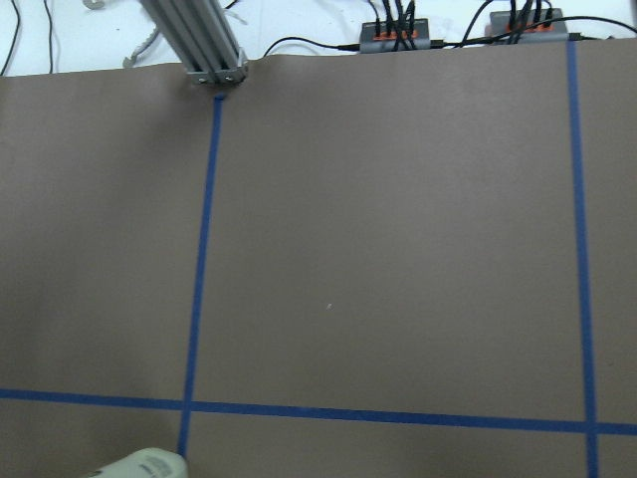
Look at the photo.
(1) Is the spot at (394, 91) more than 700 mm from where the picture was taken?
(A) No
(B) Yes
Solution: A
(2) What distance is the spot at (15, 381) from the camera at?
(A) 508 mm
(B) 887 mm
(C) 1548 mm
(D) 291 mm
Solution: A
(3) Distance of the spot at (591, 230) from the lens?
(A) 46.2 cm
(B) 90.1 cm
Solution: A
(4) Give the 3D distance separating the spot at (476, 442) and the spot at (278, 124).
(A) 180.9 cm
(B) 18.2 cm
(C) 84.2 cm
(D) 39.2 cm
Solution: D
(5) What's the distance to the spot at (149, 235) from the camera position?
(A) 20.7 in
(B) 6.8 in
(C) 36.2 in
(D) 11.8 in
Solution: A
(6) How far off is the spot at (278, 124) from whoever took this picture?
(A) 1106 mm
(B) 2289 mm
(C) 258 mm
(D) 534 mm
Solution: D
